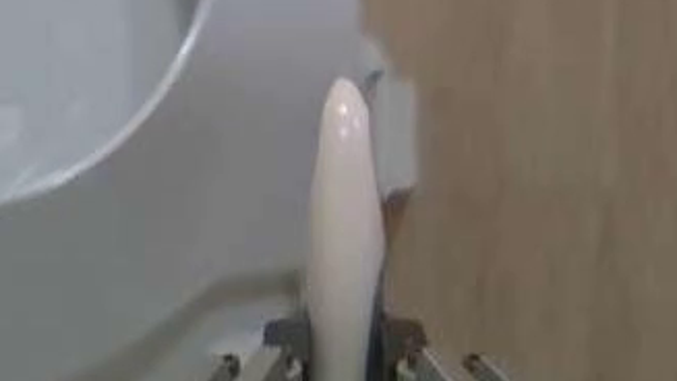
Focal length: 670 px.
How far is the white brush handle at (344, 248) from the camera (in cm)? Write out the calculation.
Physical span ≈ 2.1 cm
Endpoints: (312, 246), (384, 251)
Span in the image = sqrt((384 - 312)^2 + (251 - 246)^2) = 72 px
Depth = focal length * physical span / span in the image = 670 * 2.1 / 72 = 19.5 cm
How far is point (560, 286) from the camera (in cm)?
63.1
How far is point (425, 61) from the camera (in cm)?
76.9
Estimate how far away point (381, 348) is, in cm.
18.5
